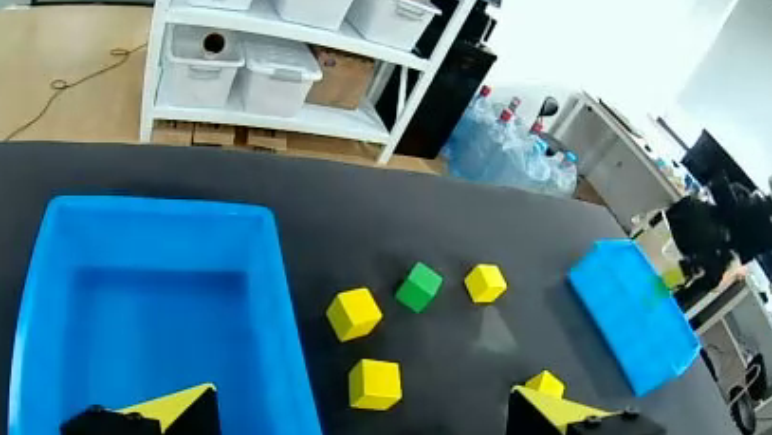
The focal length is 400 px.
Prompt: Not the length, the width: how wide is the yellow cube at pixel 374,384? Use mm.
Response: It's about 37 mm across.

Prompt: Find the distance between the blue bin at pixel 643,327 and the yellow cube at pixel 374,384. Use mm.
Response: Estimated: 390 mm.

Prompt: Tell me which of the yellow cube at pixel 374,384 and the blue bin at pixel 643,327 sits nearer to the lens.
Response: The yellow cube is in front.

